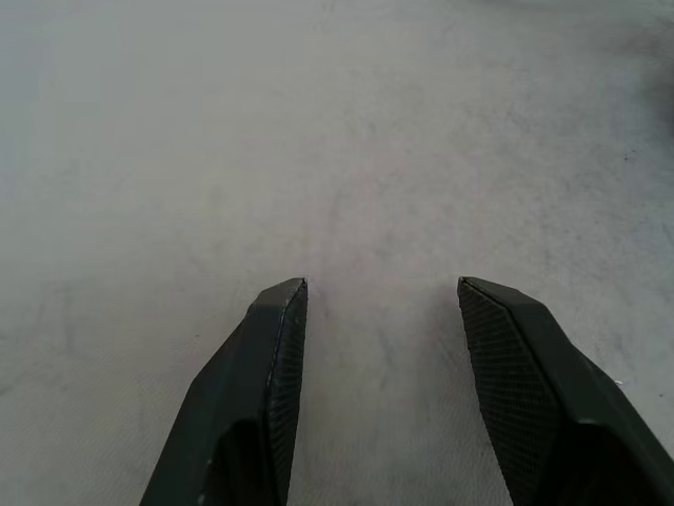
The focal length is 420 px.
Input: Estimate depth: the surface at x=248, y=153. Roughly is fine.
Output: 5in
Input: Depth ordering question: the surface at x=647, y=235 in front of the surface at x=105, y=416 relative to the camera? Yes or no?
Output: No
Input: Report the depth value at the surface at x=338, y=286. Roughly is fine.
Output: 4in
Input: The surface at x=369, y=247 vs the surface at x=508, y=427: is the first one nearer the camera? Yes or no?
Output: No
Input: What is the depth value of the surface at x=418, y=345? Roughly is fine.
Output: 3in
